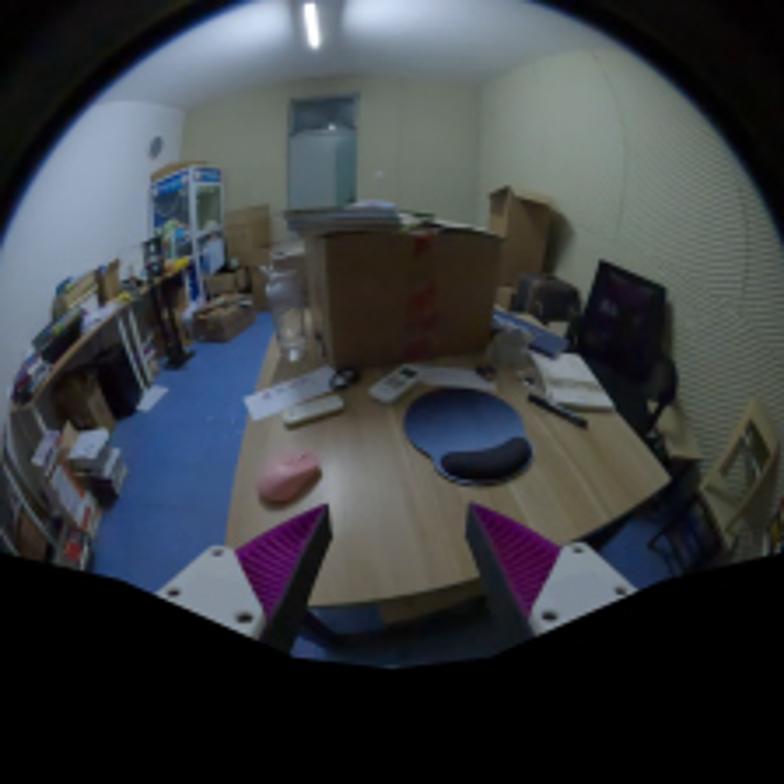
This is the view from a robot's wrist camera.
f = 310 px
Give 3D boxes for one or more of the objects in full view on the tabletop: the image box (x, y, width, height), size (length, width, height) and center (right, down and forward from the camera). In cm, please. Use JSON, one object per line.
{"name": "pink computer mouse", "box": [256, 452, 66, 52], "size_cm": [10.3, 6.1, 3.3], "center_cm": [-15.6, 12.6, 43.1]}
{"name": "blue mouse pad", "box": [402, 388, 130, 98], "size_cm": [23.7, 20.2, 2.4], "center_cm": [14.2, 6.4, 52.9]}

